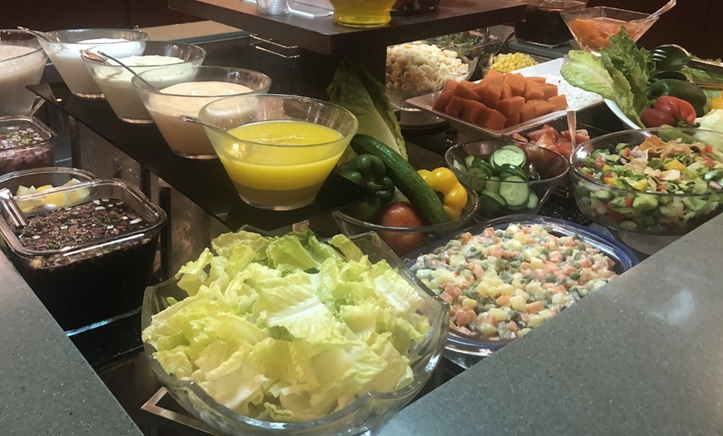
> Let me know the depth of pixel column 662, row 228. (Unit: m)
1.188
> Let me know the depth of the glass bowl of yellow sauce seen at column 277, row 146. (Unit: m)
1.059
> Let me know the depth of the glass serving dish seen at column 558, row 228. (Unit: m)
1.191
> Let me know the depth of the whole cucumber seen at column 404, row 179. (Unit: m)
1.186
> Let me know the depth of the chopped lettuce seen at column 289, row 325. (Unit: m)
0.874
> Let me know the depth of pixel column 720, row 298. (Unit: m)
0.911
